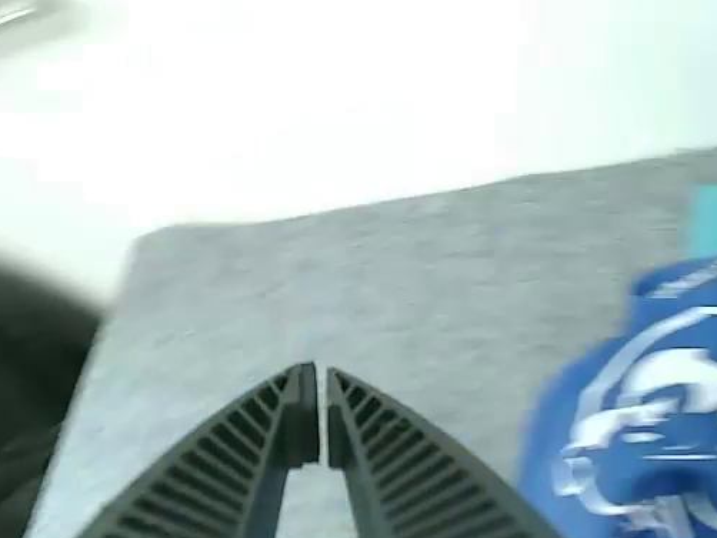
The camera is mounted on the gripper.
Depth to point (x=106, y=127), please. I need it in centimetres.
50.2 centimetres.
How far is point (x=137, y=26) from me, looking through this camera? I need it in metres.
0.417 metres.
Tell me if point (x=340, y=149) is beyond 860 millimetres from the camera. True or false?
False.
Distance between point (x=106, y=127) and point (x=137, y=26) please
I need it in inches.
4.4 inches.
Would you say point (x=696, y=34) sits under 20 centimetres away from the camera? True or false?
False.
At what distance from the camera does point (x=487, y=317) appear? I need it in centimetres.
44.4 centimetres.
